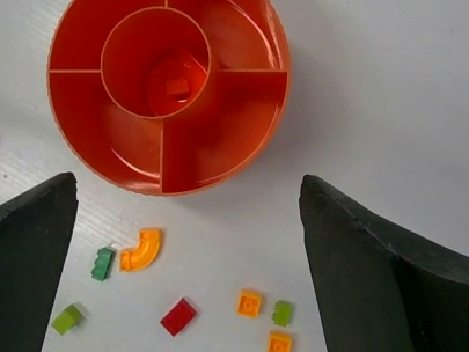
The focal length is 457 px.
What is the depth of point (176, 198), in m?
0.361
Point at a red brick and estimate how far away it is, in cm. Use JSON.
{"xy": [177, 85], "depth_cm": 32.3}
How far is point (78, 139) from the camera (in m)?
0.286
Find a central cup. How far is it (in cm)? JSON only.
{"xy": [126, 52], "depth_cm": 27.7}
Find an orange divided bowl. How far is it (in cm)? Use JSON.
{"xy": [83, 114], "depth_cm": 30.5}
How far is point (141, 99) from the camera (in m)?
0.313
